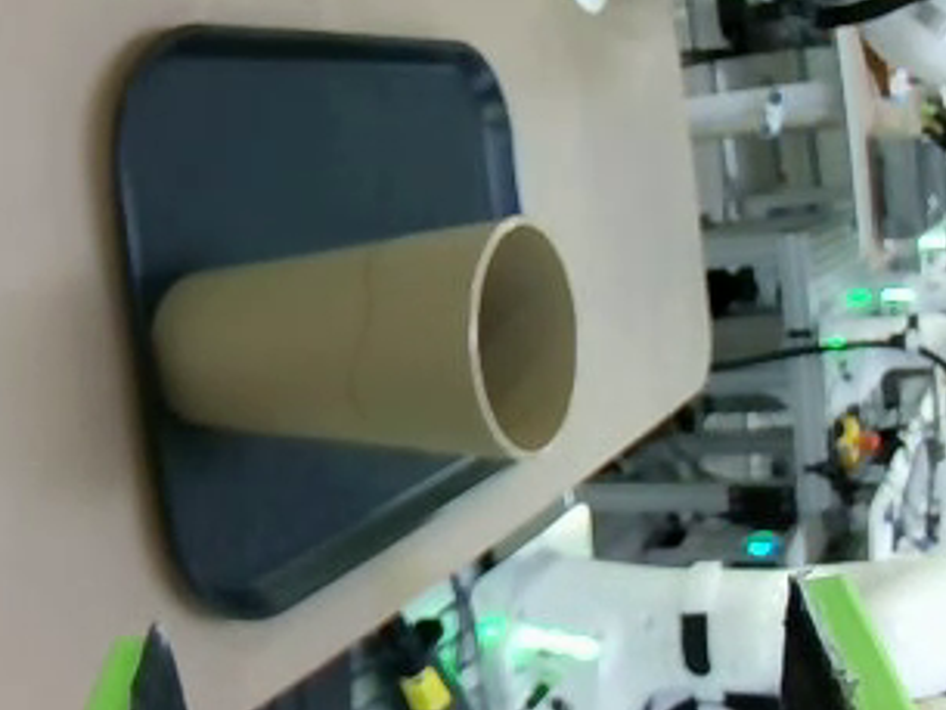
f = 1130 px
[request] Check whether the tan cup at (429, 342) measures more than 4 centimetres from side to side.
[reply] yes
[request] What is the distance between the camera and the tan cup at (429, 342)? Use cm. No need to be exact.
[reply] 37 centimetres
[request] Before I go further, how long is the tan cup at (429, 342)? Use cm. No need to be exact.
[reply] 17 centimetres
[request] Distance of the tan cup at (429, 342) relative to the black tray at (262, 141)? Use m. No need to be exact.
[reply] 0.19 metres
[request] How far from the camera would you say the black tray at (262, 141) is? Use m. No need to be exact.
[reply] 0.53 metres
